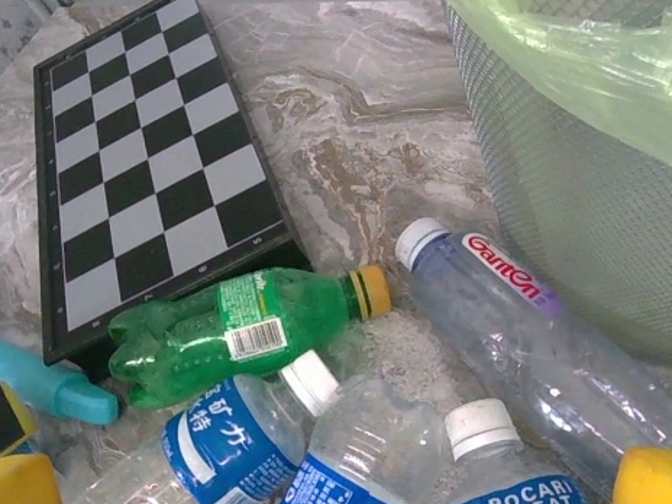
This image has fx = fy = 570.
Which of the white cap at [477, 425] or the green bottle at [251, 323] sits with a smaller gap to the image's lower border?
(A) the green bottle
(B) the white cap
(B) the white cap
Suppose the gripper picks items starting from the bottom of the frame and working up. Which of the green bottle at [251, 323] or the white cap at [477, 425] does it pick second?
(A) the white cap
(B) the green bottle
(B) the green bottle
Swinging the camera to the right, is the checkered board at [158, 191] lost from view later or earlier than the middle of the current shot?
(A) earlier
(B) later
(A) earlier
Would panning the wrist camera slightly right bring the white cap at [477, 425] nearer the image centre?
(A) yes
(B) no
(A) yes
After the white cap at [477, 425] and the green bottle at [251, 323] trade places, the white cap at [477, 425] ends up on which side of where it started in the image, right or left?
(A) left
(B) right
(A) left
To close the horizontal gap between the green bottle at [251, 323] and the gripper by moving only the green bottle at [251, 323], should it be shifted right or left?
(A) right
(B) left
(A) right
